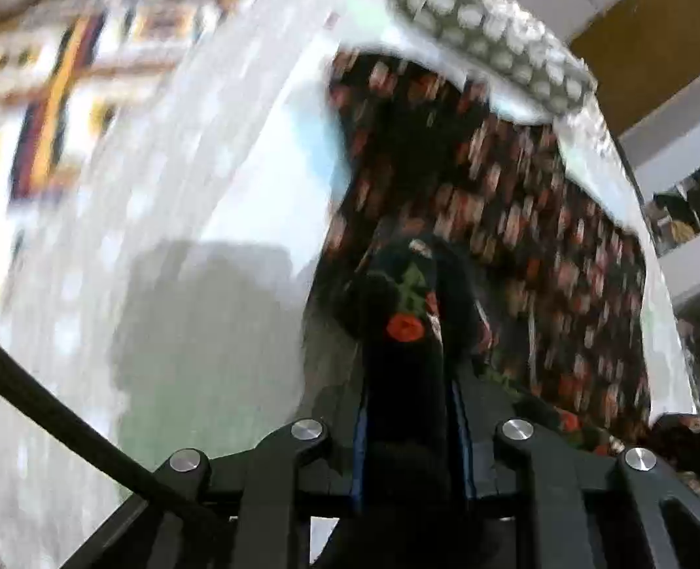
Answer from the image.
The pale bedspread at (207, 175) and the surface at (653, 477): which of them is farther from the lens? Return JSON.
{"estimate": "pale bedspread at (207, 175)"}

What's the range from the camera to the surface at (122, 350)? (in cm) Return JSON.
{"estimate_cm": 17.5}

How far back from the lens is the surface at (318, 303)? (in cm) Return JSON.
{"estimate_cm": 25.0}

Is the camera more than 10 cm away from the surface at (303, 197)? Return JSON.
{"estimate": true}

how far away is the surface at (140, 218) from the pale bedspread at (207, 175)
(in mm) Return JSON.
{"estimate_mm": 55}

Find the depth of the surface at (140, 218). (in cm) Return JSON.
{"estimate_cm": 21.0}

